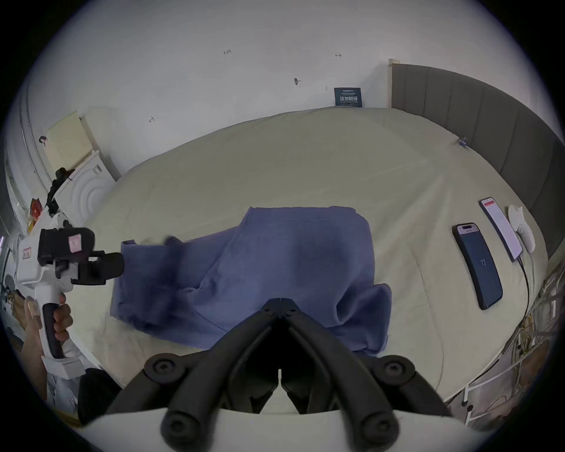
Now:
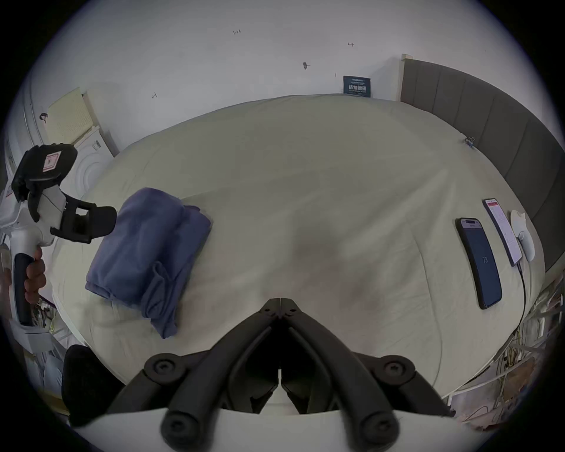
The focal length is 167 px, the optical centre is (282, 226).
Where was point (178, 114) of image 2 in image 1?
[177, 136]
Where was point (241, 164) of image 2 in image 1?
[243, 190]
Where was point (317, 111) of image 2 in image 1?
[312, 128]
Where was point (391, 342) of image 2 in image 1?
[393, 351]
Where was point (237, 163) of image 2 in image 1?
[239, 189]
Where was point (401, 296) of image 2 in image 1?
[401, 308]
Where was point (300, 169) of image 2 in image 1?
[300, 193]
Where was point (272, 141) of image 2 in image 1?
[270, 164]
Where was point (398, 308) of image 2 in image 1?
[398, 320]
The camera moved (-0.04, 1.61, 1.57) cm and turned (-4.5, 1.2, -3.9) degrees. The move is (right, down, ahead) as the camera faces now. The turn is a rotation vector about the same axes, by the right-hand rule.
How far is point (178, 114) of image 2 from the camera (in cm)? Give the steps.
Match in image 1: (177, 136)
Lens distortion: too large to triangulate
Estimated depth ≈ 81.0 cm
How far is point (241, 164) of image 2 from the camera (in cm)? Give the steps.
Match in image 1: (243, 190)
Lens distortion: small
Corrected for the turn = (243, 190) rotated by (4.5, -1.2, 3.9) degrees = (241, 173)
Parallax in y = 173 - 164 = 9 px, too small to triangulate
Estimated depth ≈ 30.2 cm
